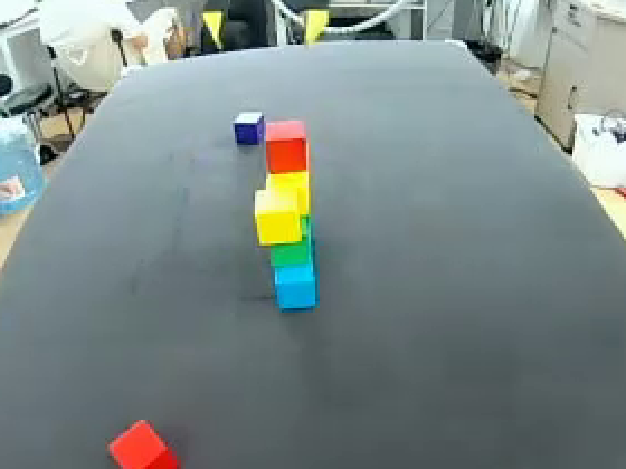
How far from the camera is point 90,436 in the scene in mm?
294

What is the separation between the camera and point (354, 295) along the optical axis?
0.384 meters

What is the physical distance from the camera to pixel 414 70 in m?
0.775

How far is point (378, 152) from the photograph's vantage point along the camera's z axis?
1.832 feet

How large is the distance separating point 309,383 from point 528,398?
0.161 meters

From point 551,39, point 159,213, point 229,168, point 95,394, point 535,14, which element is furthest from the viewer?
point 535,14

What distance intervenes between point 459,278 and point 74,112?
2771 millimetres

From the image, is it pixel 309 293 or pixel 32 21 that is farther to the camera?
pixel 32 21

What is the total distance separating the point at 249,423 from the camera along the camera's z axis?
0.300m

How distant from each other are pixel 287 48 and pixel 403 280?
2.197ft

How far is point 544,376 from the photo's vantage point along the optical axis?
1.023 ft

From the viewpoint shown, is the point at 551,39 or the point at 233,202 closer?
the point at 233,202

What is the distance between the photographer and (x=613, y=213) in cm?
172.8

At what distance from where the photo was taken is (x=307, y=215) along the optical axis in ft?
1.207

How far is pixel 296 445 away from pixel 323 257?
0.594ft

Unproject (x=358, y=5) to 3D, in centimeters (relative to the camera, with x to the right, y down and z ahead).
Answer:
(26.6, -142.4, 265.0)

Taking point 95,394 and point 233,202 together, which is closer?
point 95,394

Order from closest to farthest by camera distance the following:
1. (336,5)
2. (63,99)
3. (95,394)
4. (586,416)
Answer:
(586,416)
(95,394)
(63,99)
(336,5)

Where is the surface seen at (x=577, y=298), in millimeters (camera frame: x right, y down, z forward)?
(235, 48, 370)

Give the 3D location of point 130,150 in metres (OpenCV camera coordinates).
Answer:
(-0.249, -0.123, 0.613)

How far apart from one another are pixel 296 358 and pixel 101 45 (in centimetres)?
206.8

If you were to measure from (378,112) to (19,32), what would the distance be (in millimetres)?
2695

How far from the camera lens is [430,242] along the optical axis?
43.1cm
